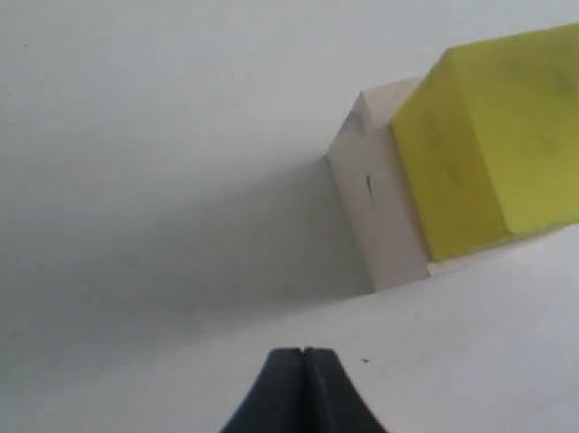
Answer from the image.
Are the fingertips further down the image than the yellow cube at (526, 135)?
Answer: Yes.
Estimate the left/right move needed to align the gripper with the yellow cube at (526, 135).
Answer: 2.6 in right.
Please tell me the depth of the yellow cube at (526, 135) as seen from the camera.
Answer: 6.8 in.
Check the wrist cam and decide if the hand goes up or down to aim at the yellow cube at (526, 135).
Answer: Up.
